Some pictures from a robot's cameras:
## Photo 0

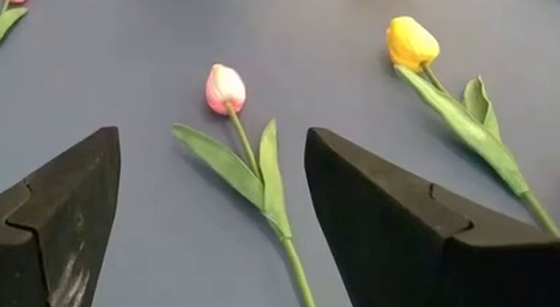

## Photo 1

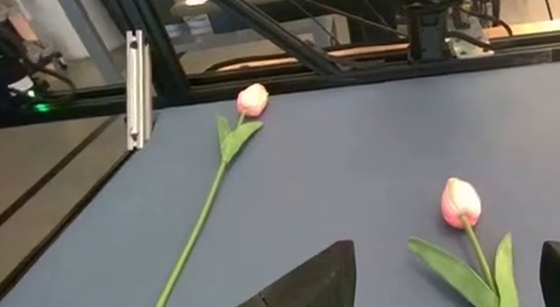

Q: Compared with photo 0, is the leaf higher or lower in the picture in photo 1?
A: lower
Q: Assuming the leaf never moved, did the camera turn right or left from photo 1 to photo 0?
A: right
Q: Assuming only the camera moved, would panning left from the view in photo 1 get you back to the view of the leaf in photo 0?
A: no
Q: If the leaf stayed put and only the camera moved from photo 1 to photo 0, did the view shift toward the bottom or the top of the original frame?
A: the bottom
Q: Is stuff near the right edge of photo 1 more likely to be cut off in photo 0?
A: no
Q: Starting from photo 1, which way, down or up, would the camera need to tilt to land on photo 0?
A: down
